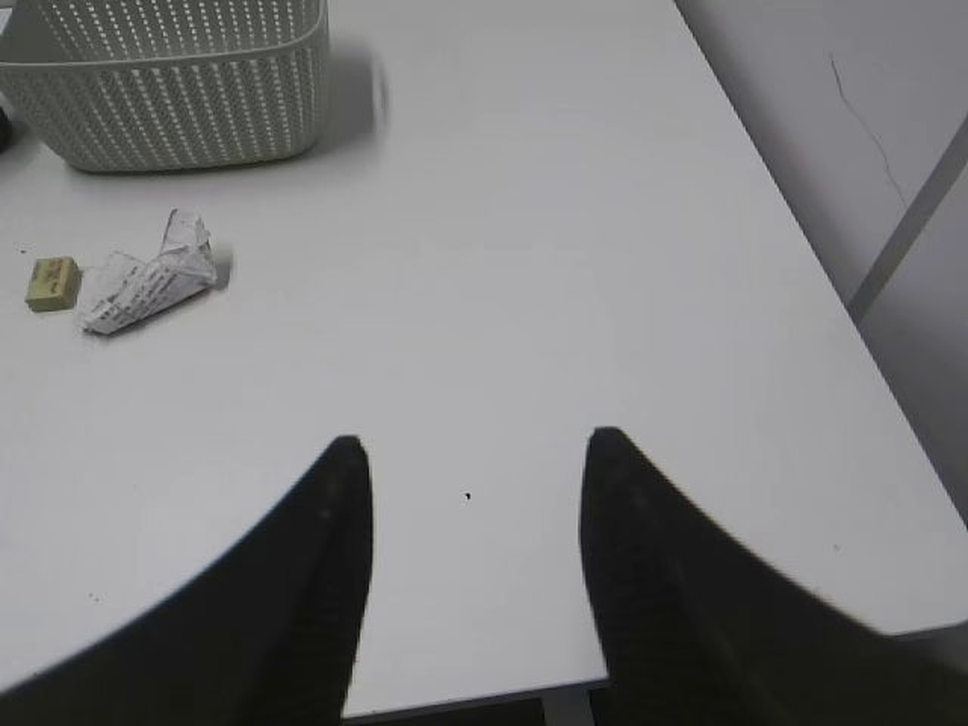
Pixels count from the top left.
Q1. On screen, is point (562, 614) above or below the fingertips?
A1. In the photo, point (562, 614) is below the fingertips.

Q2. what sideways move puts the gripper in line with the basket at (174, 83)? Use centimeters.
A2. Should be 17.0cm to the left.

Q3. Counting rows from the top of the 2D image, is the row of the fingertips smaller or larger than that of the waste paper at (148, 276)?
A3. The row number is larger for the fingertips.

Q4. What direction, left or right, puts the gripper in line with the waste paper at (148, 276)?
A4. Easy: left.

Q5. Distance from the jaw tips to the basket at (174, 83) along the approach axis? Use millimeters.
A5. 360mm ahead.

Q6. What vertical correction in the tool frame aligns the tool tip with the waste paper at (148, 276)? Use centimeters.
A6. It's 6.8cm down.

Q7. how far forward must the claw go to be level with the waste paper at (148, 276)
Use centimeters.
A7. 29.6cm ahead.

